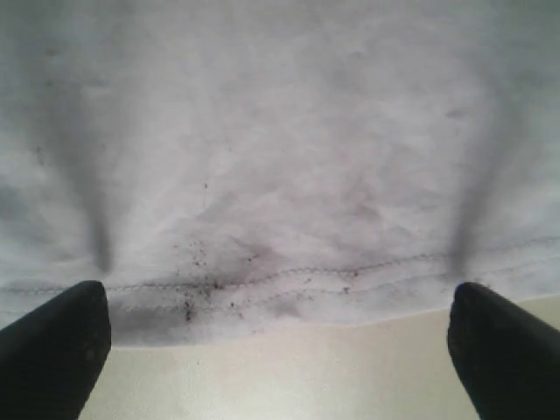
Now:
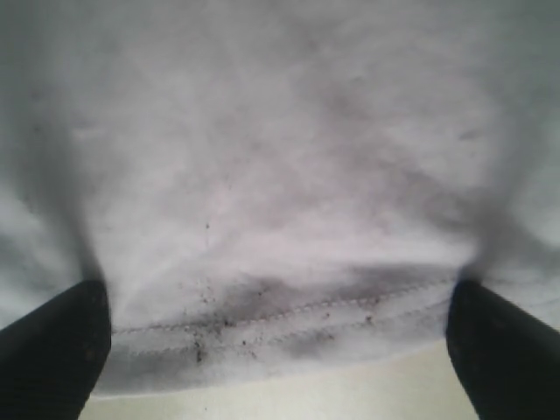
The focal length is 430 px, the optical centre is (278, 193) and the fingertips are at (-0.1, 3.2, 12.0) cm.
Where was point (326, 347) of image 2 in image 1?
[306, 307]
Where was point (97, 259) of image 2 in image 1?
[100, 216]
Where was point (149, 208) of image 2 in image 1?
[152, 168]
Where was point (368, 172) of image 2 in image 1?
[359, 143]
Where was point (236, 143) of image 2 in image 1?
[237, 109]
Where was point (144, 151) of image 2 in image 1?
[150, 112]
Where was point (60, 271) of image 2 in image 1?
[63, 226]
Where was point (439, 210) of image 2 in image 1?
[422, 184]
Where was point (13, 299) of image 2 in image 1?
[14, 252]
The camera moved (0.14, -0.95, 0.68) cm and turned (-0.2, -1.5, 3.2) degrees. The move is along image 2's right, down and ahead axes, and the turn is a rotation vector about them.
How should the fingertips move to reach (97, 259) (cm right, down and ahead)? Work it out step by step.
Match in image 1: (100, 216)
Lens distortion: small
Corrected for the turn = (100, 216) rotated by (0.2, 1.5, -3.2) degrees = (115, 224)
Disparity in y = 224 - 259 = -35 px
Pixels from centre = 224 - 193 = 31 px
Depth = (focal length × move down - pixels from centre × move ahead) / disparity = (430 × (-0.95) - 31 × 0.68) / (-35) = (-408.5 - 21.08) / (-35) = -429.58 / (-35) = 12.3 cm
Right of the camera = (x - centre x) × depth / focal length = (97 - 278) × 12.3 / 430 = -5.2 cm
Down from the camera = (y - centre y) × depth / focal length = (259 - 193) × 12.3 / 430 = 1.9 cm
Offset = (right, down, depth) - fingertips = (-5.2, 1.9, 12.3) - (-0.1, 3.2, 12.0) = (-5.1, -1.3, 0.3) cm
Between the fingers? no
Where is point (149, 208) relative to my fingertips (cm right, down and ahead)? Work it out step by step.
Match in image 1: (152, 168)
Lens distortion: small
Corrected for the turn = (152, 168) rotated by (0.2, 1.5, -3.2) degrees = (163, 173)
Disparity in y = 173 - 208 = -35 px
Pixels from centre = 173 - 193 = -20 px
Depth = (focal length × move down - pixels from centre × move ahead) / disparity = (430 × (-0.95) - (-20) × 0.68) / (-35) = (-408.5 - (-13.6)) / (-35) = -394.9 / (-35) = 11.3 cm
Right of the camera = (x - centre x) × depth / focal length = (149 - 278) × 11.3 / 430 = -3.4 cm
Down from the camera = (y - centre y) × depth / focal length = (208 - 193) × 11.3 / 430 = 0.4 cm
Offset = (right, down, depth) - fingertips = (-3.4, 0.4, 11.3) - (-0.1, 3.2, 12.0) = (-3.3, -2.8, -0.7) cm
Between the fingers? no
